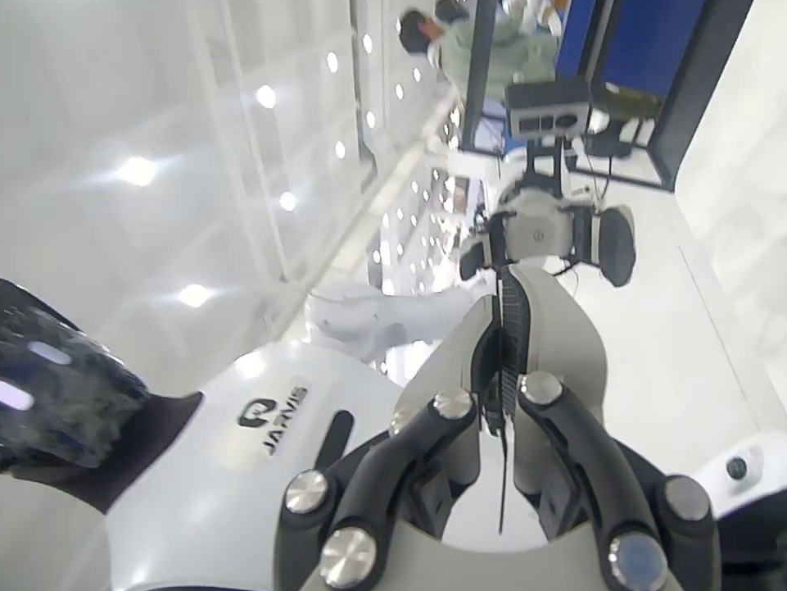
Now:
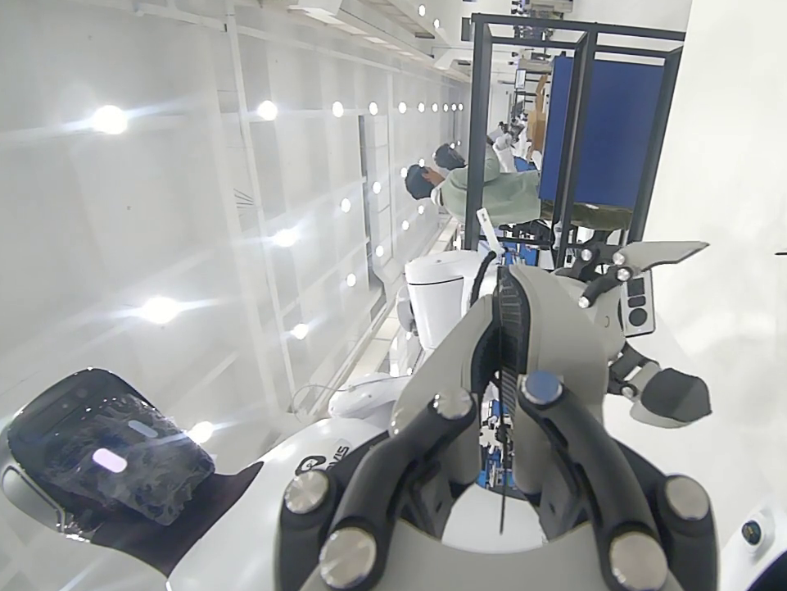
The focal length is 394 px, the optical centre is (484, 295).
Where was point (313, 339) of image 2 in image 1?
[301, 211]
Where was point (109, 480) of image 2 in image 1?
[11, 421]
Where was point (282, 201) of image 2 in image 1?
[261, 51]
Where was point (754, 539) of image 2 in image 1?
[738, 475]
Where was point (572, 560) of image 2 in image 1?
on the gripper
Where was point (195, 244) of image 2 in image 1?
[163, 101]
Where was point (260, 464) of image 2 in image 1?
[200, 397]
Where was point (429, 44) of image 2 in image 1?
out of view
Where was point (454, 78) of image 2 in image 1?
out of view
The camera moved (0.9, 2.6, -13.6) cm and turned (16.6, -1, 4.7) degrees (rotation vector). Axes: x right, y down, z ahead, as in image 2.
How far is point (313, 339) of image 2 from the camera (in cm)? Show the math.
Match in image 1: (301, 211)
Lens distortion: small
With the camera's turn undone = (301, 211) rotated by (-16.6, 1, -4.7) degrees = (310, 341)
Parallax in x = 310 − 313 = -3 px, too small to triangulate
Depth by eye ≈ 521.7 cm
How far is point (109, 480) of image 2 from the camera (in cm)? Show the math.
Match in image 1: (11, 421)
Lens distortion: too large to triangulate
Depth by eye ≈ 41.1 cm
